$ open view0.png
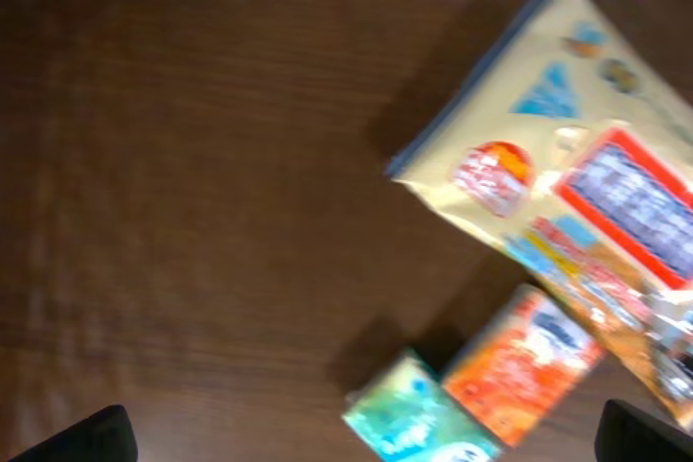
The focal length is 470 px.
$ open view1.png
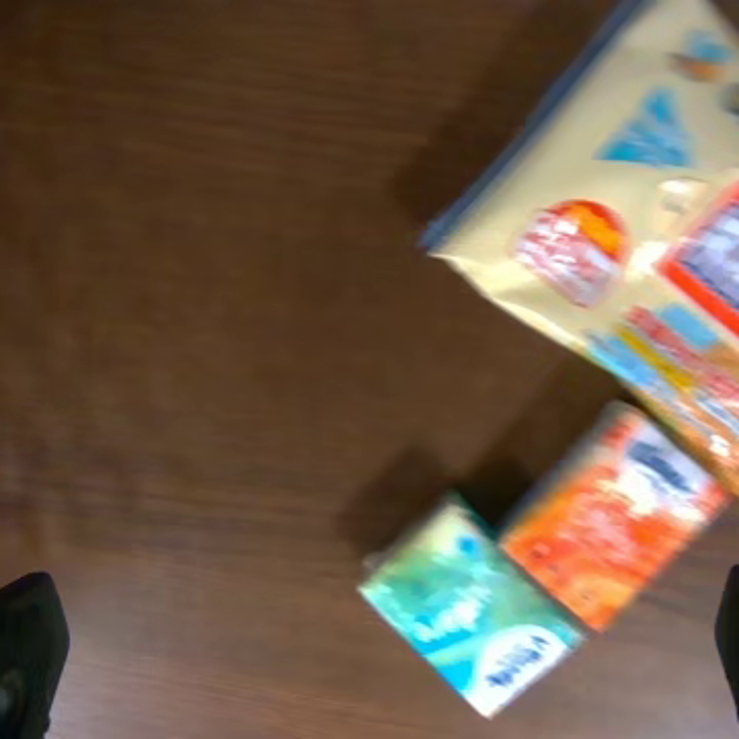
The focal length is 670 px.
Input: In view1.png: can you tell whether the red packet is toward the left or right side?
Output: right
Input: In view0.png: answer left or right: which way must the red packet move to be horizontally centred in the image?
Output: left
